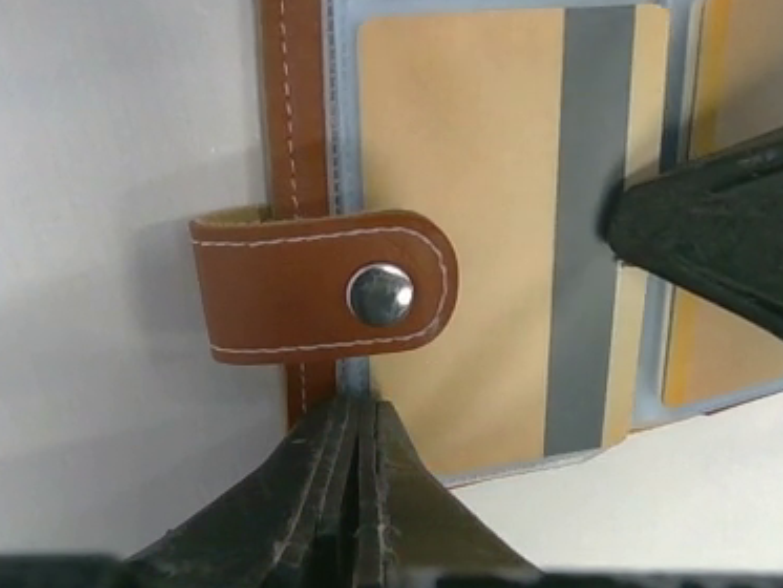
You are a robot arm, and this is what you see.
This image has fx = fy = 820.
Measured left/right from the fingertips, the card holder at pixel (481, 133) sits 0.9 inches to the right.
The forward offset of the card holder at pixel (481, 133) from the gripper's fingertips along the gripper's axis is 1.3 inches.
